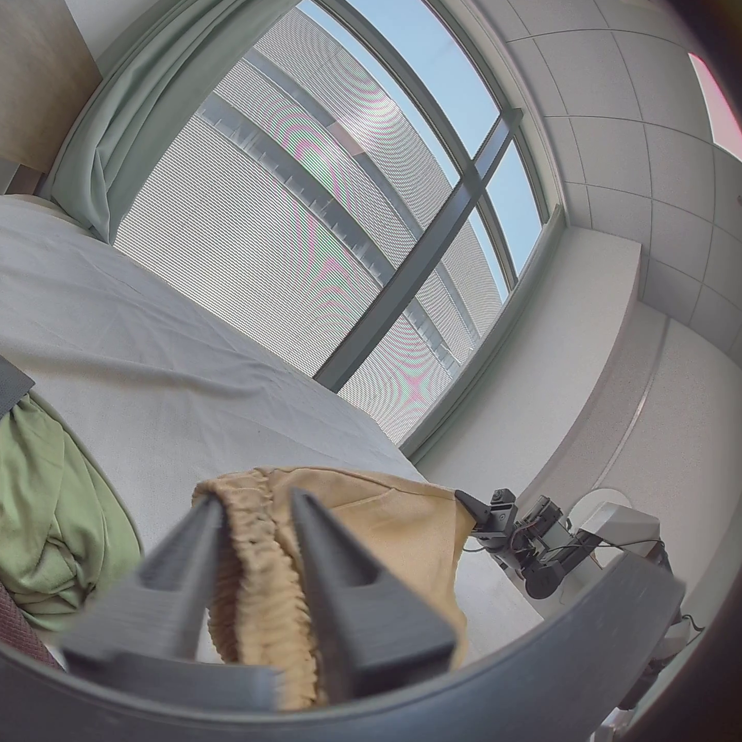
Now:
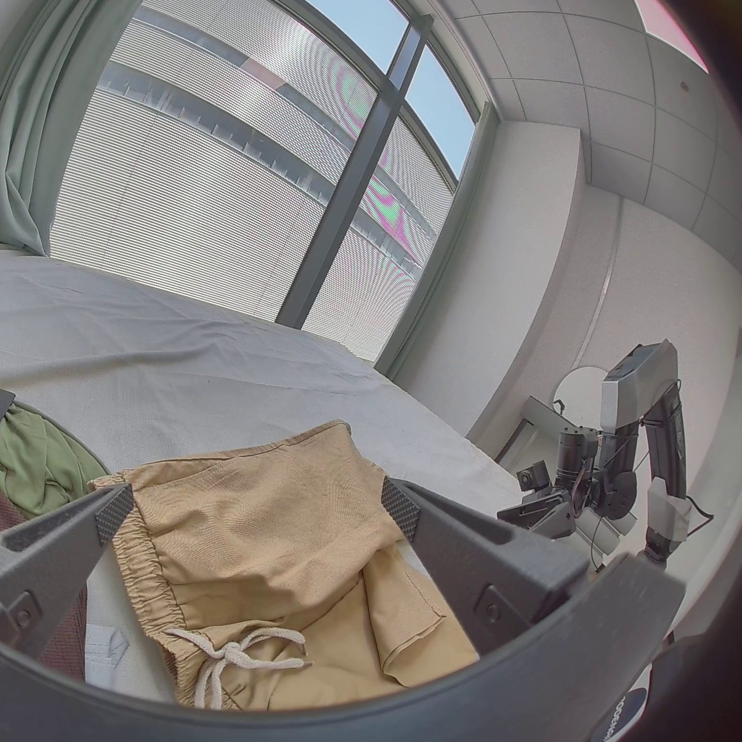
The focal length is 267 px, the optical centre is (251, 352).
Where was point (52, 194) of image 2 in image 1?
[134, 189]
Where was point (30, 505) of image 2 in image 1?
[14, 569]
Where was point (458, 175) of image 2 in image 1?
[519, 275]
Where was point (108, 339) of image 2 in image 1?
[157, 351]
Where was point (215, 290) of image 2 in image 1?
[261, 334]
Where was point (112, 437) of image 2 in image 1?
[145, 478]
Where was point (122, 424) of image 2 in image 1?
[160, 463]
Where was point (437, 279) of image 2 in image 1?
[476, 376]
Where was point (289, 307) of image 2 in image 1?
[328, 371]
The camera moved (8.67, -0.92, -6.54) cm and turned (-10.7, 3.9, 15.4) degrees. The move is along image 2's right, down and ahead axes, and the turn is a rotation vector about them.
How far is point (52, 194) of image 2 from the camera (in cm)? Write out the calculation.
Same point in image 1: (134, 189)
Lens distortion: too large to triangulate
Estimated depth ~ 70.7 cm
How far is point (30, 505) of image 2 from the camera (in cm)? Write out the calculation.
Same point in image 1: (14, 569)
Lens distortion: too large to triangulate
Estimated depth ~ 15.2 cm
